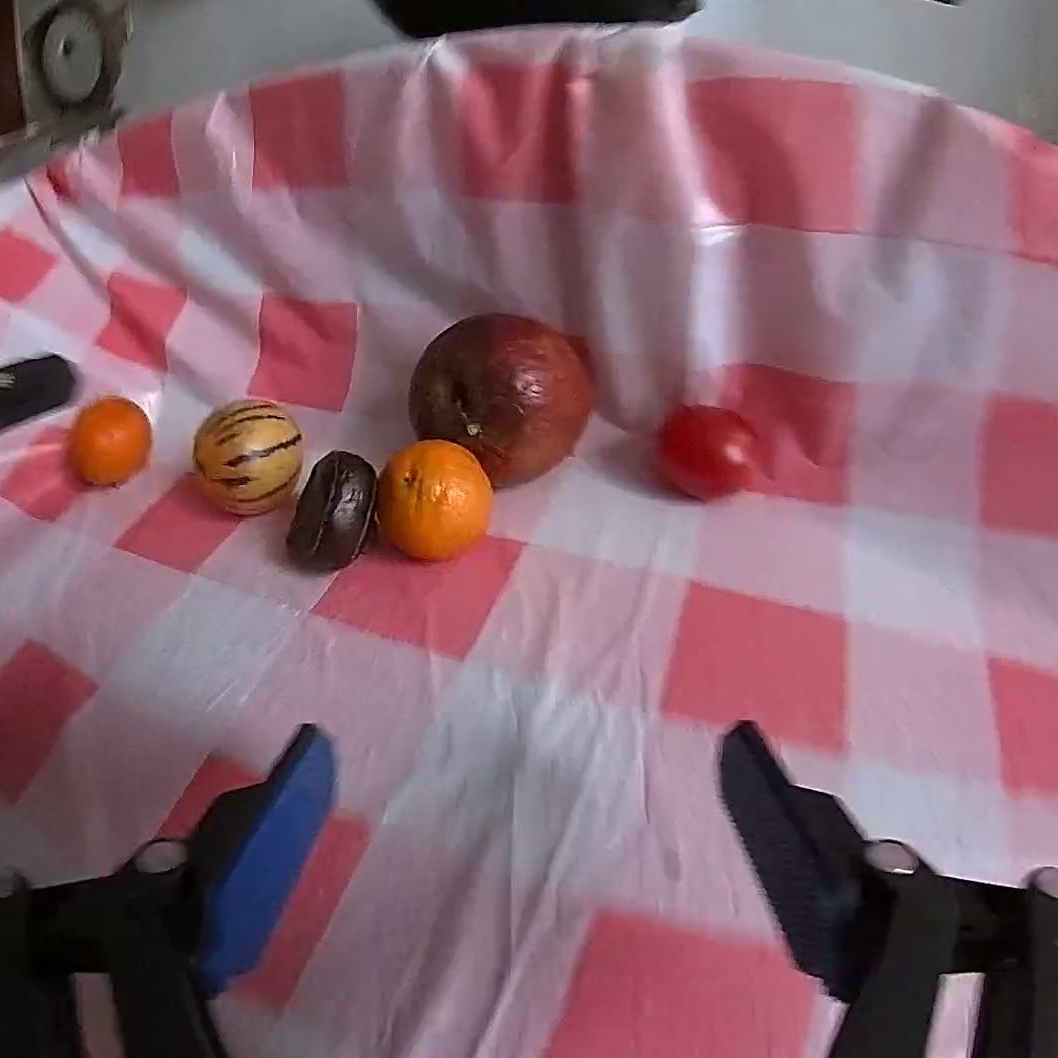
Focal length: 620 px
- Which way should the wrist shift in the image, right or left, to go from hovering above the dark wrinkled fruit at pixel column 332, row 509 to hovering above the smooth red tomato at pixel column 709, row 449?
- right
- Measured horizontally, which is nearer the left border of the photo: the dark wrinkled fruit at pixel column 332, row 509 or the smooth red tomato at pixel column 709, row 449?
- the dark wrinkled fruit
